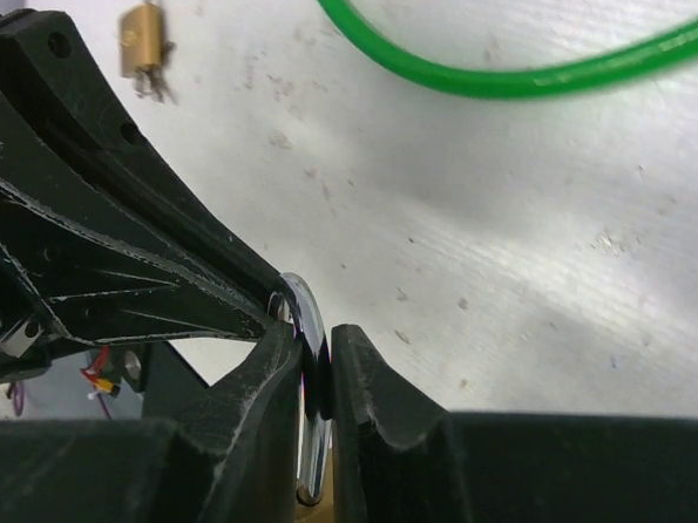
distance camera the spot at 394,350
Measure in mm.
approximately 293 mm
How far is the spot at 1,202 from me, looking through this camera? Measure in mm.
approximately 147 mm
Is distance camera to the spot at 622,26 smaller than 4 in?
no
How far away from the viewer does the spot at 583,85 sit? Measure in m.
approximately 0.201 m
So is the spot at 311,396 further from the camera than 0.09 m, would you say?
yes
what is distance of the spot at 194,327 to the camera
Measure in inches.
approximately 7.0 in
